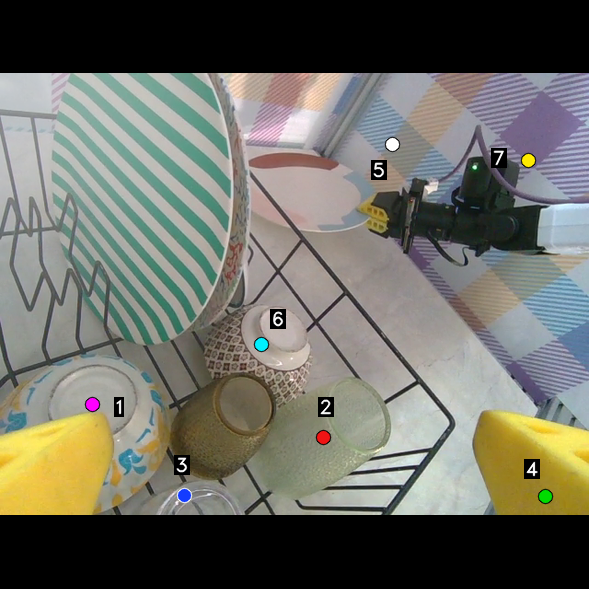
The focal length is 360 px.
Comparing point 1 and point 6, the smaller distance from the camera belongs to point 1.
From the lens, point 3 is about 8.6 in away.
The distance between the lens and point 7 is 25.3 in.
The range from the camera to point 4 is 2.7 in.
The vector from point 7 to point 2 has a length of 25.9 in.
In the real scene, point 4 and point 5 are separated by 33.4 in, point to point.
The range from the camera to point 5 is 31.8 in.
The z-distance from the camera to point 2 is 9.9 in.
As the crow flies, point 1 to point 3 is 3.4 in.
